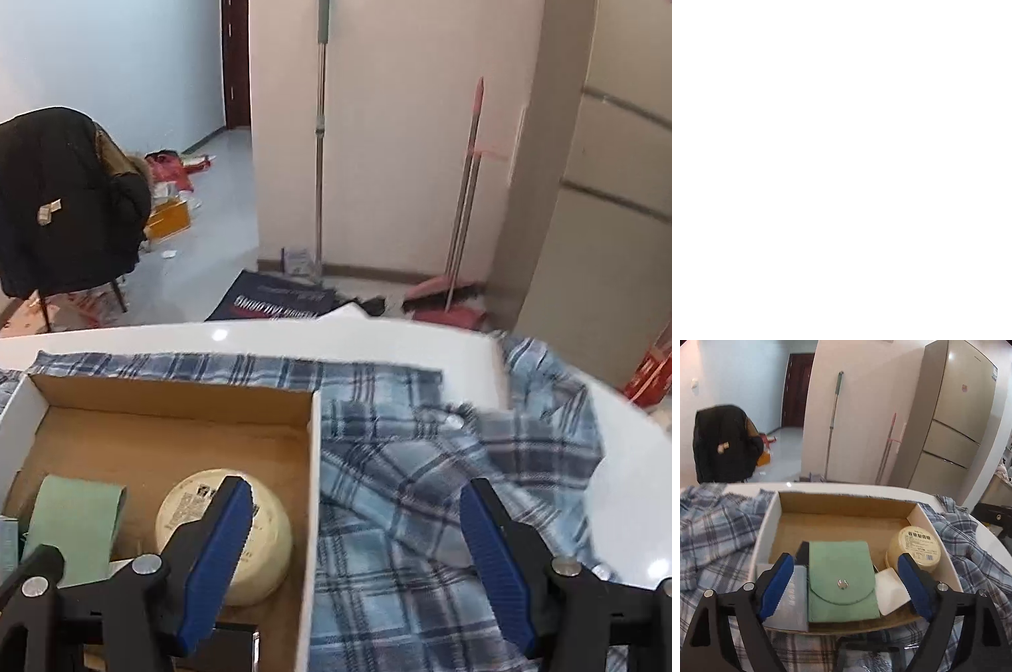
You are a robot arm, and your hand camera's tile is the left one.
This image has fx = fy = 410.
Q: What's the straight distance from the spot at x=101, y=590 over to the plaid cloth at x=406, y=633? Give it in meters. A rough figure will do. Answer in a sentence.
A: The Euclidean distance from the spot at x=101, y=590 to the plaid cloth at x=406, y=633 measures 0.2 m.
Q: Distance of the spot at x=322, y=183 from the lens? Give it in meters. A rough figure will do. Answer in a sentence.
A: Measured from the camera, the spot at x=322, y=183 is 1.4 m away.
Q: Which is closer: the plaid cloth at x=406, y=633, the spot at x=448, y=186? Answer in a sentence.
A: Of the plaid cloth at x=406, y=633 and the spot at x=448, y=186, the one in front from the camera's view is the plaid cloth at x=406, y=633.
